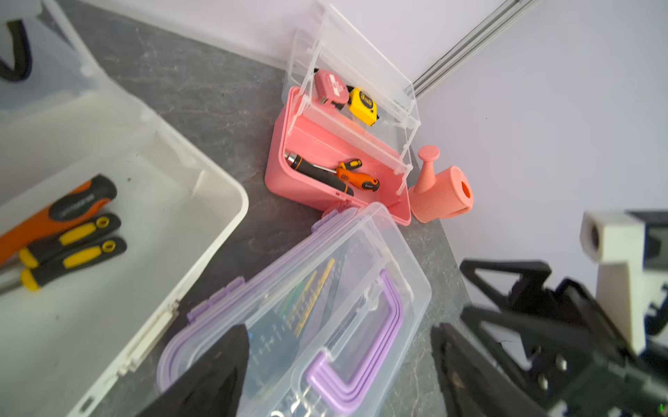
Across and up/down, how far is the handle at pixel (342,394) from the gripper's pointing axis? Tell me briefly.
It's 0.5 centimetres to the right and 12.0 centimetres down.

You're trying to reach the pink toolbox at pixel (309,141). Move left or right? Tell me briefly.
I'm going with left.

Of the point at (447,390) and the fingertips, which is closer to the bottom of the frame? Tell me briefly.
The point at (447,390) is closer to the bottom edge than the fingertips.

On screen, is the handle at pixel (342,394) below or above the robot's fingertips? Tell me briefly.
The handle at pixel (342,394) appears below the robot's fingertips in the picture.

